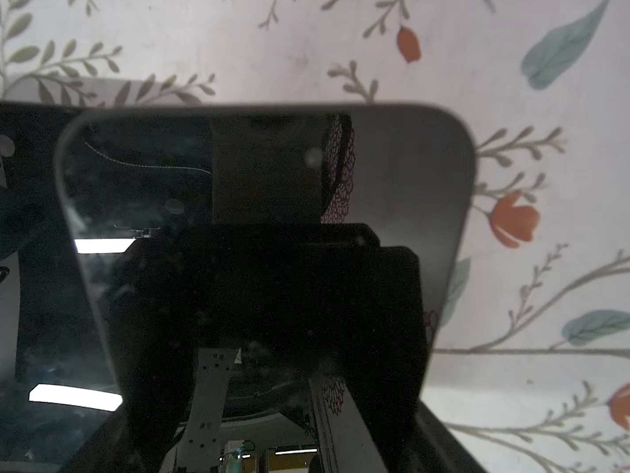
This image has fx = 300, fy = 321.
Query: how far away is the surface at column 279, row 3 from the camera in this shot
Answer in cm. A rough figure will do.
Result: Roughly 9 centimeters.
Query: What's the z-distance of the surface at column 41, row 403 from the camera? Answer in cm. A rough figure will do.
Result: Roughly 9 centimeters.
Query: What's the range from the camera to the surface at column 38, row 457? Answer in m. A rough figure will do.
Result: Roughly 0.09 meters.
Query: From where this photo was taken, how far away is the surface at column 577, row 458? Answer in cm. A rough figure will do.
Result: Roughly 12 centimeters.
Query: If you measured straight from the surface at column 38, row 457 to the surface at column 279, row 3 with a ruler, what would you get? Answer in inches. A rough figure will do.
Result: Roughly 6 inches.
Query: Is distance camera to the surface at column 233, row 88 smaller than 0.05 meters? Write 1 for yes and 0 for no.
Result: 0
